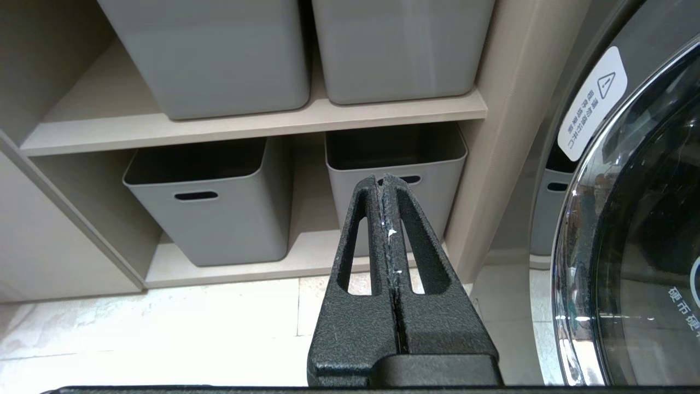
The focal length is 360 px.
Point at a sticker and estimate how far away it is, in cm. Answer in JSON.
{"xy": [601, 92], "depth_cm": 29.5}
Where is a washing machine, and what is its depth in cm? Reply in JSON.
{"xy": [616, 222], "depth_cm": 32.8}
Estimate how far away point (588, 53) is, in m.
0.318
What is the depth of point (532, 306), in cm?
43.4
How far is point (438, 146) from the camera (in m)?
0.758
